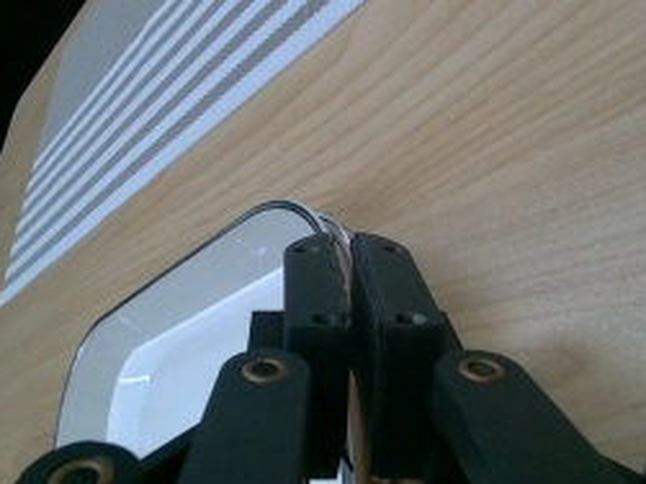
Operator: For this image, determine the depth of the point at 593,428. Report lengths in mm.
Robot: 103 mm
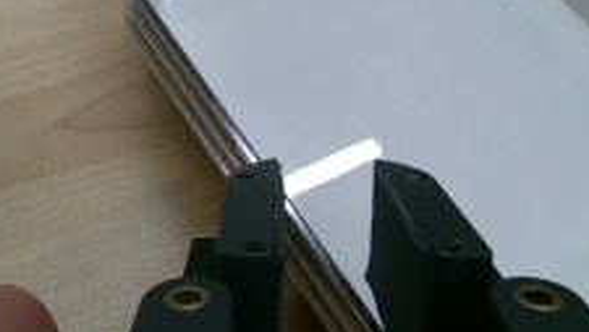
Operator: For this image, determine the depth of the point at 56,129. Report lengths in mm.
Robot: 137 mm
